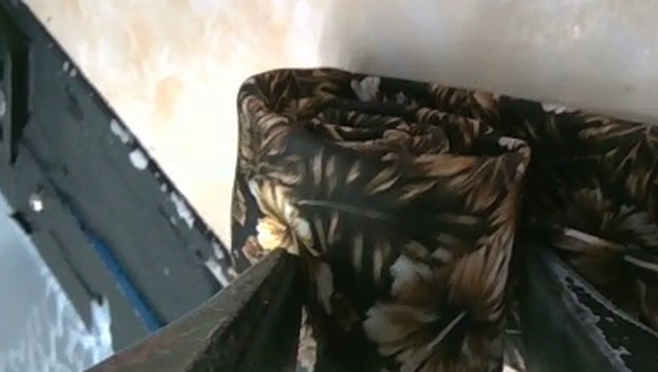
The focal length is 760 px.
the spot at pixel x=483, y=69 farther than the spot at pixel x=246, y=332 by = 0.046 meters
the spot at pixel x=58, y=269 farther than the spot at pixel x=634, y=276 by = 0.252 meters
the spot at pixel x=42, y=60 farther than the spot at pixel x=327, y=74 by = 0.175 meters
